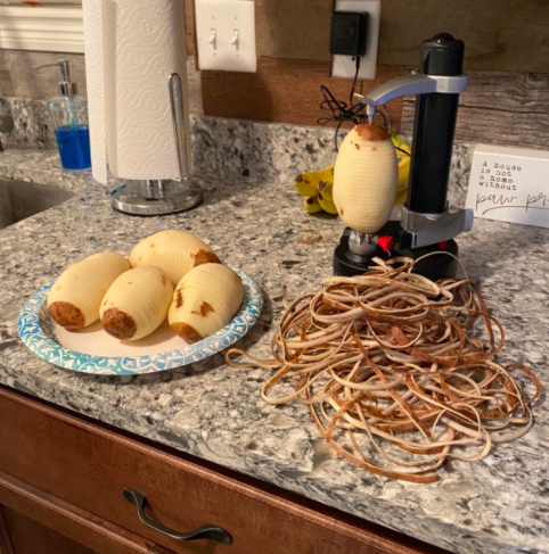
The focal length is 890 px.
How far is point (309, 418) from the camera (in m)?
0.880
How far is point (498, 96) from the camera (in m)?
1.260
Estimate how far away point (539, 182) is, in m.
1.230
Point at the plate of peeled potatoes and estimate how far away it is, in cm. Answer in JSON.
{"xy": [141, 309], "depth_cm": 94.2}
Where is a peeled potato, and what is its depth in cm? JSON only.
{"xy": [366, 179], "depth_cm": 98.5}
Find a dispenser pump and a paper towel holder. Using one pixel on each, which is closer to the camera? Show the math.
Dispenser pump: at (70, 121), depth: about 156.8 cm
Paper towel holder: at (158, 188), depth: about 138.1 cm
Compare the depths: 138.1 < 156.8
Closer: paper towel holder
